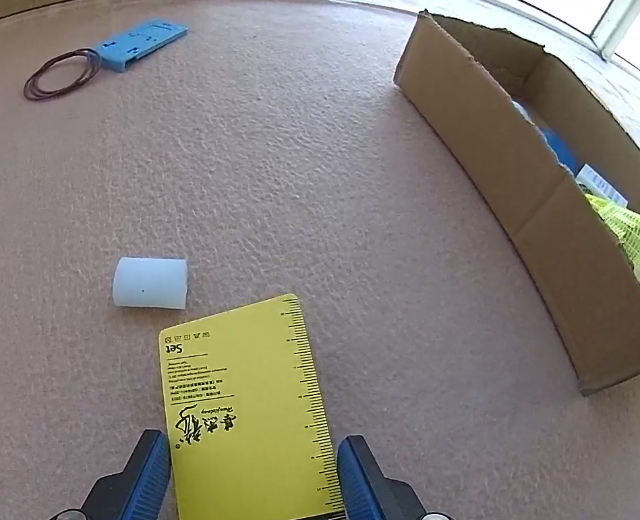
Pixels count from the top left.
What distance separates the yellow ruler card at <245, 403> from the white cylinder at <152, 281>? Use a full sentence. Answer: The distance of the yellow ruler card at <245, 403> from the white cylinder at <152, 281> is about 6.4 centimeters.
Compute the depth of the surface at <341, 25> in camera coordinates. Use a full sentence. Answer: The surface at <341, 25> has a depth from the camera of 34.3 centimeters.
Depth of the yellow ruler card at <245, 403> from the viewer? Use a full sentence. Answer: In camera coordinates, the yellow ruler card at <245, 403> has a depth of 12.0 centimeters.
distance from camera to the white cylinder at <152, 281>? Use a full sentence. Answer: From the viewpoint of this photo, the white cylinder at <152, 281> is 15.1 centimeters away.
